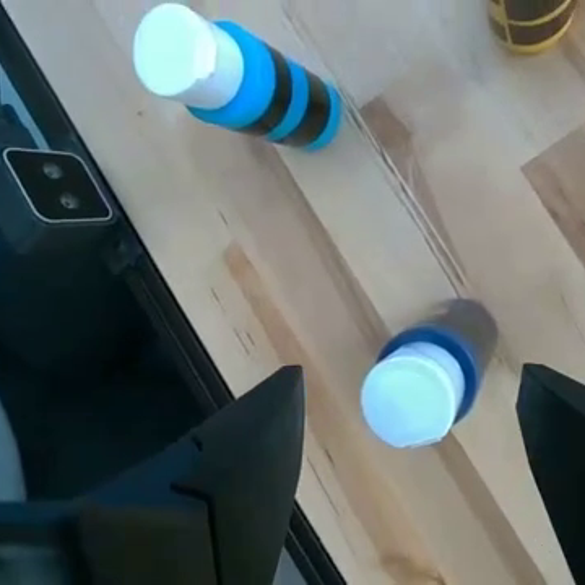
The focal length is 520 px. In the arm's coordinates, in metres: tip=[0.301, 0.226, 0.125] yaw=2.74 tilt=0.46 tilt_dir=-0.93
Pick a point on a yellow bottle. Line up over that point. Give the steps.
Yellow bottle: at (530, 25)
Where the gripper would land: (508, 300)
Offset right in the picture ≈ 0.008 m
Offset up in the picture ≈ 0.103 m
Picture right, in the arm's axes = (cos(yaw), sin(yaw)) = (cos(2.74), sin(2.74)) = (-0.920, 0.391)
Picture up, in the arm's axes = (-sin(yaw), cos(yaw)) = (-0.391, -0.920)
Move = offset right * picture right + offset up * picture up = 0.008 * (-0.920, 0.391) + 0.103 * (-0.391, -0.920) = (-0.048, -0.092) m
New position = tip + move = (0.301, 0.226) + (-0.048, -0.092) = (0.253, 0.134) m
Length of the move = sqrt((-0.048)^2 + (-0.092)^2) = 0.104 m
Lined up before the move (within 0.02 m)? 0.104 >= 0.02, so no
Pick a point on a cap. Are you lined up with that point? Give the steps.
Cap: at (415, 381)
Where the gripper would land: (508, 300)
Offset right in the picture ≈ -0.011 m
Offset up in the picture ≈ -0.010 m
Picture right, in the arm's axes = (cos(yaw), sin(yaw)) = (cos(2.74), sin(2.74)) = (-0.920, 0.391)
Picture up, in the arm's axes = (-sin(yaw), cos(yaw)) = (-0.391, -0.920)
Move = offset right * picture right + offset up * picture up = -0.011 * (-0.920, 0.391) + (-0.010) * (-0.391, -0.920) = (0.014, 0.005) m
New position = tip + move = (0.301, 0.226) + (0.014, 0.005) = (0.315, 0.231) m
Length of the move = sqrt(0.014^2 + 0.005^2) = 0.015 m
Lined up (within 0.02 m)? 0.015 < 0.02, so yes
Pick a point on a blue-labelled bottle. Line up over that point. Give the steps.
Blue-labelled bottle: at (208, 65)
Where the gripper would land: (508, 300)
Offset right in the picture ≈ -0.077 m
Offset up in the picture ≈ 0.080 m
Picture right, in the arm's axes = (cos(yaw), sin(yaw)) = (cos(2.74), sin(2.74)) = (-0.920, 0.391)
Picture up, in the arm's axes = (-sin(yaw), cos(yaw)) = (-0.391, -0.920)
Move = offset right * picture right + offset up * picture up = -0.077 * (-0.920, 0.391) + 0.080 * (-0.391, -0.920) = (0.040, -0.104) m
New position = tip + move = (0.301, 0.226) + (0.040, -0.104) = (0.341, 0.122) m
Length of the move = sqrt(0.040^2 + (-0.104)^2) = 0.111 m
Lined up before the move (within 0.02 m)? 0.111 >= 0.02, so no
